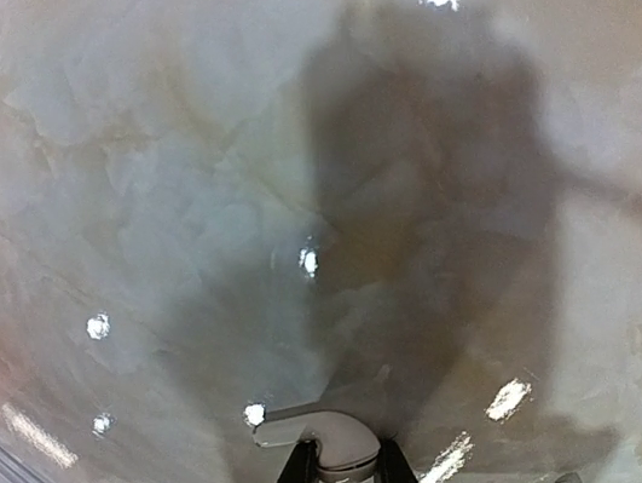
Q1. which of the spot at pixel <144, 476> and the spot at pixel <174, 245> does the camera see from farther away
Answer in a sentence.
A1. It would be the spot at pixel <144, 476>.

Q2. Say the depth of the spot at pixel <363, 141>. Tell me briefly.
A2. 0.065 meters.

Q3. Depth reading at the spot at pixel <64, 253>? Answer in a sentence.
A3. That's 0.093 meters.

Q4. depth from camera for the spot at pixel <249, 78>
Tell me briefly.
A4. 0.065 meters, roughly.

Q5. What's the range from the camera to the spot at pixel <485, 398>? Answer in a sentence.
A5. It's about 0.079 meters away.

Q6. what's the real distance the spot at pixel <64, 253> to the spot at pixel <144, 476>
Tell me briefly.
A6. approx 0.094 meters

